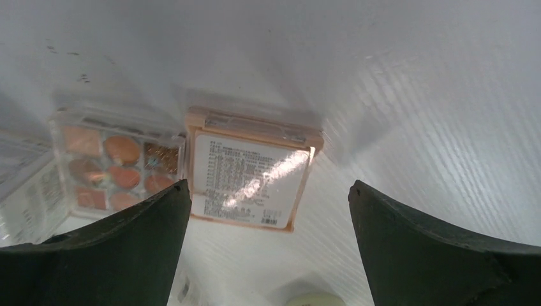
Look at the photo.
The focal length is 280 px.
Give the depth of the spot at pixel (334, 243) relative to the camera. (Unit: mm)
194 mm
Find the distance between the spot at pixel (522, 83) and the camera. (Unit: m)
0.131 m
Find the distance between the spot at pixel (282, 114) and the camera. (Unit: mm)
141 mm
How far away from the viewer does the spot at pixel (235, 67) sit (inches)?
5.1 in
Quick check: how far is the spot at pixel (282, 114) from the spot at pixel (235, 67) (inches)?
1.3 in
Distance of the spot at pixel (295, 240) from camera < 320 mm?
Yes
